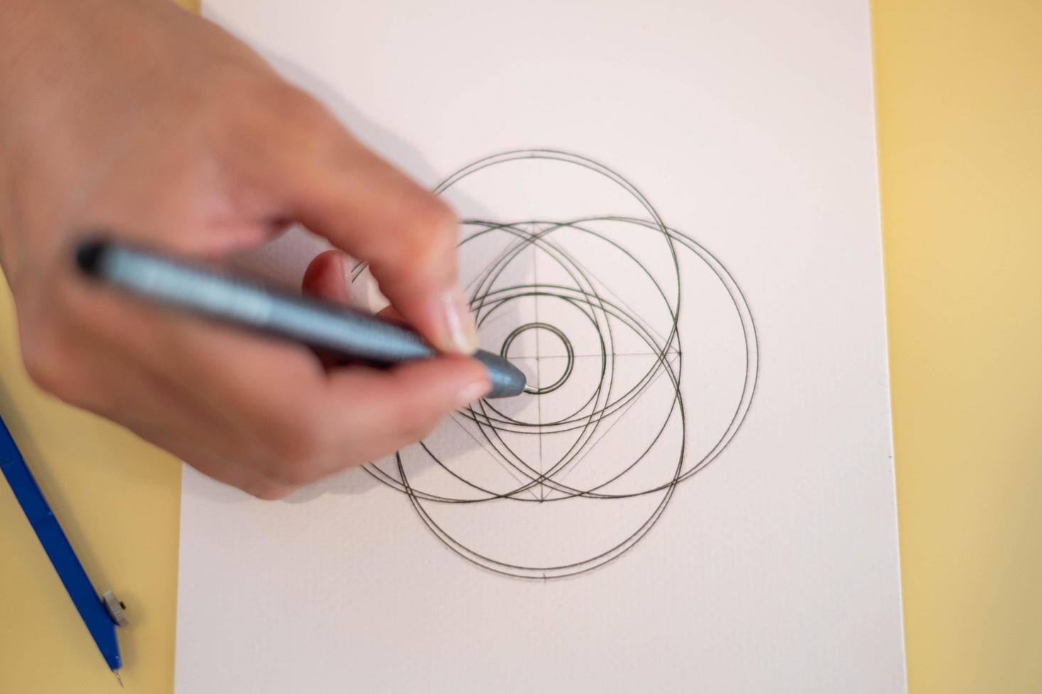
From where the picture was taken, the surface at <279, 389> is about 283 mm away.
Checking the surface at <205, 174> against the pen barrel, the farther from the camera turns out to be the surface at <205, 174>.
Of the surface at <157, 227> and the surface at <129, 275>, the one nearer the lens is the surface at <129, 275>.
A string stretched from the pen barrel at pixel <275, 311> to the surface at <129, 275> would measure 51 mm.
